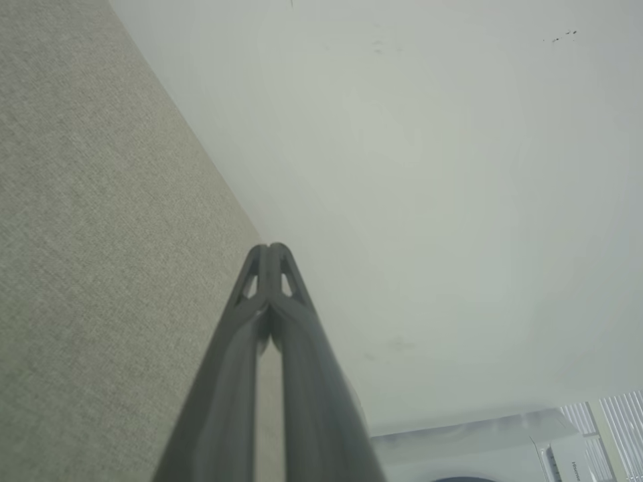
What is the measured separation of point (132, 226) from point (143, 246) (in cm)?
1.5

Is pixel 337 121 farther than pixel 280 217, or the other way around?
pixel 280 217

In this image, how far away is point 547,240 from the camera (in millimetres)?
724

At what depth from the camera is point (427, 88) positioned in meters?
0.53

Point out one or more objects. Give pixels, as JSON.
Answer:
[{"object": "white appliance", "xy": [474, 448]}]

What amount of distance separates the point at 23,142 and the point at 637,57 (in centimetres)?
76.8

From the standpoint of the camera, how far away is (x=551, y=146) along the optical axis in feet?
1.98

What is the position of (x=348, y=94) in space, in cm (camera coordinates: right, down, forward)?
(4.4, -23.7, 52.7)

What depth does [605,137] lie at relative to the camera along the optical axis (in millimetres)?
602

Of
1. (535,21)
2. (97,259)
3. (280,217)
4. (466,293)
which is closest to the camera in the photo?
(97,259)

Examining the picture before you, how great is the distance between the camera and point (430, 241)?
27.87 inches

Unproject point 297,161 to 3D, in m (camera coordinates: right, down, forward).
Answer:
(-0.043, -0.144, 0.589)

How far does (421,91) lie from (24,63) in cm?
51.3

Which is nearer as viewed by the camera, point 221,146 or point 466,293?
point 221,146

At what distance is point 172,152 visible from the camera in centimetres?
29.1

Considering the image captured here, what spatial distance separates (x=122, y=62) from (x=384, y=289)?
2.185ft

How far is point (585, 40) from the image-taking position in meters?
0.51

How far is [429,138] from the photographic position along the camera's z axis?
1.902ft
